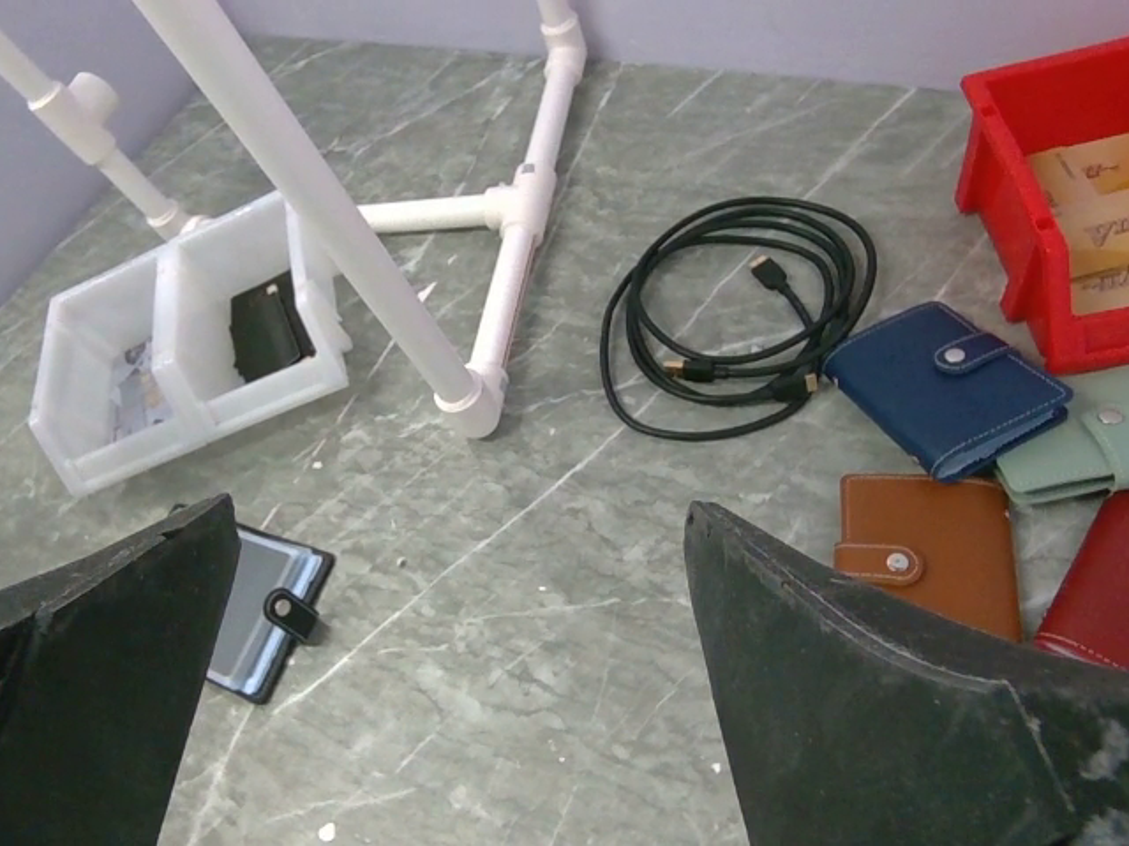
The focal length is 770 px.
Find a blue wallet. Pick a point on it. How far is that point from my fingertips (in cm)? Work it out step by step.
Where the fingertips would meet: pixel (456, 515), depth ≈ 14.9 cm
Blue wallet: pixel (948, 388), depth ≈ 39.9 cm
Ahead = object depth − fingertip depth = 39.9 − 14.9 = 25.0 cm
Right of the fingertips ≈ 24.8 cm
Down from the fingertips ≈ -3.5 cm
Distance = √(ahead² + right² + down²) = √(25.0² + 24.8² + (-3.5)²) = 35.4 cm
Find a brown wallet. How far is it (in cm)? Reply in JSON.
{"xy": [927, 529], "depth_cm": 38.3}
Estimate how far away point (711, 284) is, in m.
0.53
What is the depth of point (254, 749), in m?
0.47
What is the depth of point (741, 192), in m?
0.56
